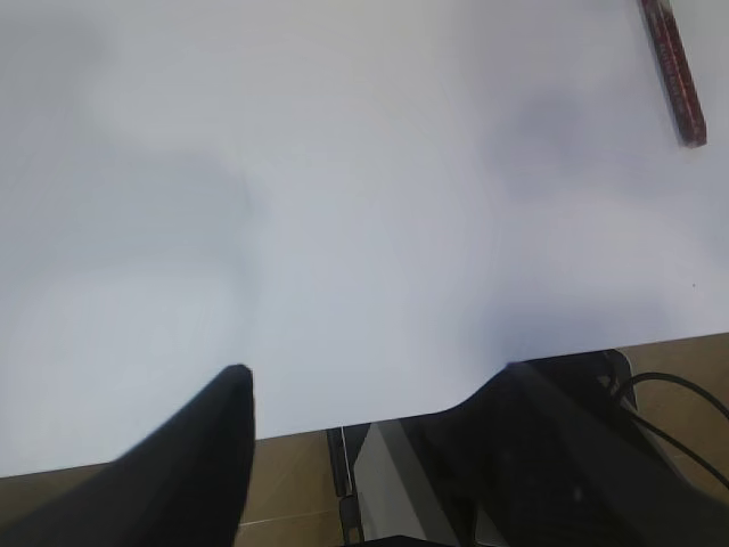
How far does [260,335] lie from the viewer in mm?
344

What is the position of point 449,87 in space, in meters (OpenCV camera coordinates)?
(0.053, -0.106, 0.354)

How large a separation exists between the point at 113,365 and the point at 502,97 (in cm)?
29.0

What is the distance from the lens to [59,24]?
13.06 inches

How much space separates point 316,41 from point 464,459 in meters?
0.54

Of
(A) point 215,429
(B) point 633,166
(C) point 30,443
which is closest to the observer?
(A) point 215,429

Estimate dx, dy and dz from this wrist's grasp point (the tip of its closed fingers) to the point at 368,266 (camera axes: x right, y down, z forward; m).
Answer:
(0.000, -0.025, 0.229)

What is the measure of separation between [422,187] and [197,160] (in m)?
0.14

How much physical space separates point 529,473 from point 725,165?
1.163 ft

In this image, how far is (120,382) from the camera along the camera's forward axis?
33.7cm

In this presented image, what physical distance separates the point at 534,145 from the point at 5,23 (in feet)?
1.07

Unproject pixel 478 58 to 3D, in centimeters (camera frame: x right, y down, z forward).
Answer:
(7.2, -12.4, 35.5)

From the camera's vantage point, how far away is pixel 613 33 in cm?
36.3

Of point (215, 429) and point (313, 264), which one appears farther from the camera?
point (313, 264)

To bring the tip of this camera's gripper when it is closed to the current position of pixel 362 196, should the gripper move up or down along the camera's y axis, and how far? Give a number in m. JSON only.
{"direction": "up", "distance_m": 0.069}

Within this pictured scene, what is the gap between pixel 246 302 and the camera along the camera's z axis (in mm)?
343

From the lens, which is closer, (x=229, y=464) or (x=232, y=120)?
(x=229, y=464)

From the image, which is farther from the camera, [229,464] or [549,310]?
[549,310]

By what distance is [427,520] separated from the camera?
69.9 cm

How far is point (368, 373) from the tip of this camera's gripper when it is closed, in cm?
23.3

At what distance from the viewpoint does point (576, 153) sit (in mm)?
361

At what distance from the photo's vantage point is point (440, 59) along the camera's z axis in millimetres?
353

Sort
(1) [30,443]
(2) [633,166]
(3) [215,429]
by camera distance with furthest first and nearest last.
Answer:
1. (2) [633,166]
2. (1) [30,443]
3. (3) [215,429]

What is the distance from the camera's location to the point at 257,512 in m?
1.09

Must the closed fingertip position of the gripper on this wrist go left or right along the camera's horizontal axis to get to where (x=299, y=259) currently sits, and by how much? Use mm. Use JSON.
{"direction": "left", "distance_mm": 43}

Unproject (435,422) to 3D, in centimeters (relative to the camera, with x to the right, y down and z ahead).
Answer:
(9.7, 22.6, 76.4)

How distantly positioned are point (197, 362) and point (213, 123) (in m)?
0.14
